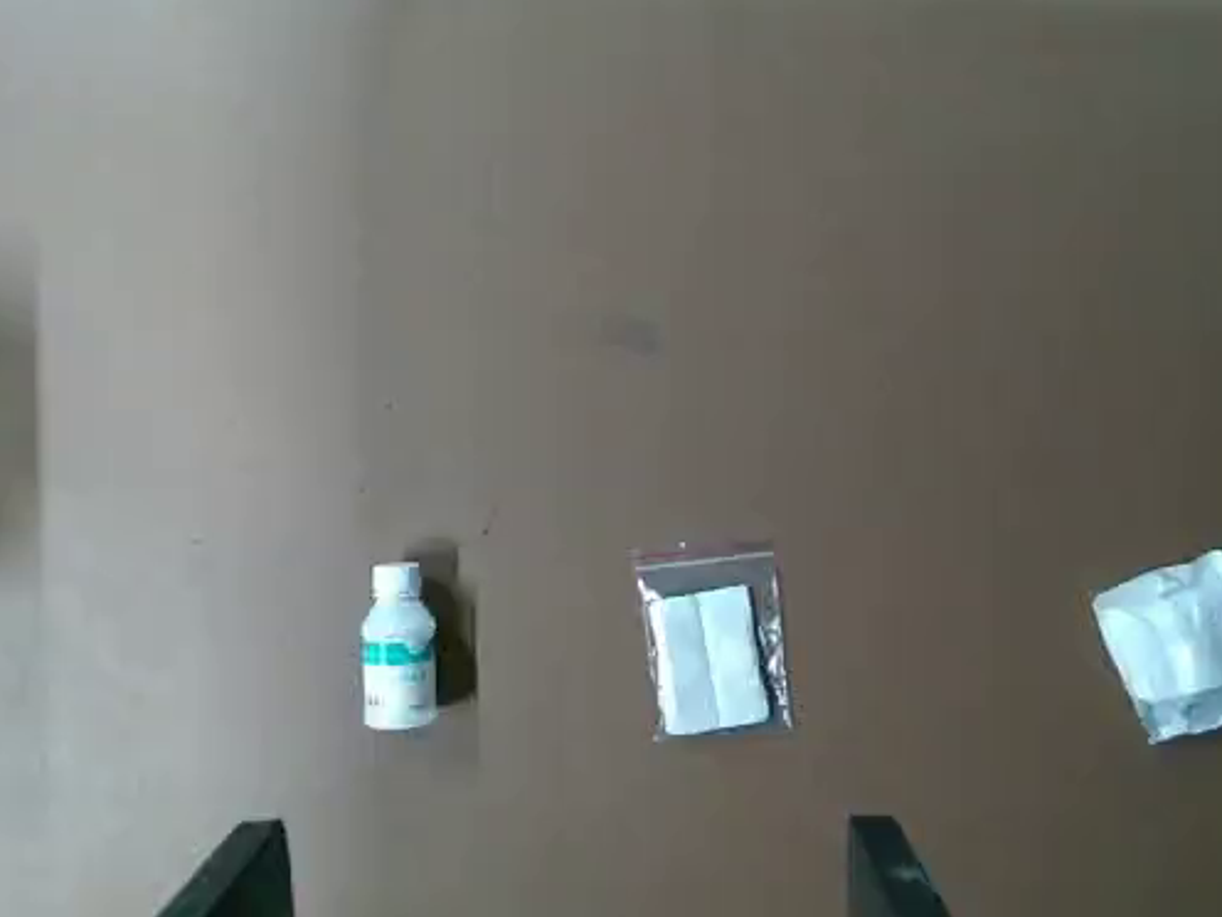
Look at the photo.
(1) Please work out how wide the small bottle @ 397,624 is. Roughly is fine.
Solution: 4 centimetres
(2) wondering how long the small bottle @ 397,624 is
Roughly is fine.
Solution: 10 centimetres
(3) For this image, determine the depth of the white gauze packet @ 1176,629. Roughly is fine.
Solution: 60 centimetres
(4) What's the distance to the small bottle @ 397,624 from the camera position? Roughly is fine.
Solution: 58 centimetres
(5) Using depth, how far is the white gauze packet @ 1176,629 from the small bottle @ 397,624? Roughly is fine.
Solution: 49 centimetres
